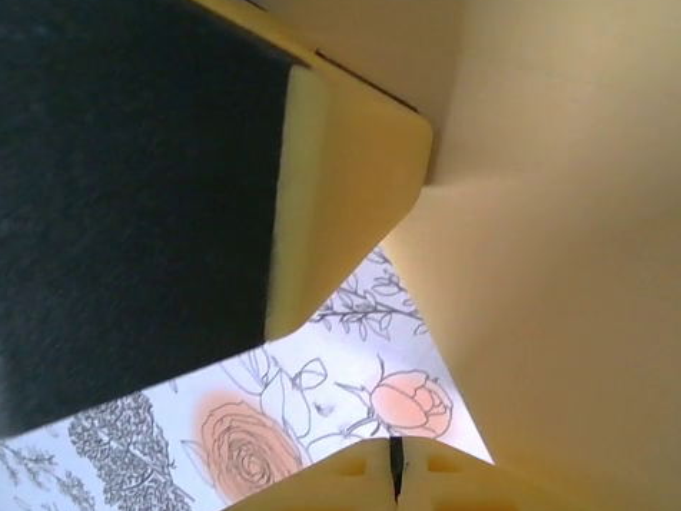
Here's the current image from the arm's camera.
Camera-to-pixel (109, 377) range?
6.7 centimetres
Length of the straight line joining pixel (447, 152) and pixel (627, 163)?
2.9 centimetres
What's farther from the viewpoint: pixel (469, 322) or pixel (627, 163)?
Pixel (469, 322)
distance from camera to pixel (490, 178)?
9.2 centimetres
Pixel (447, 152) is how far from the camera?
9.5 centimetres
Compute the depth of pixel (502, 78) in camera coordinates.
8.6 centimetres
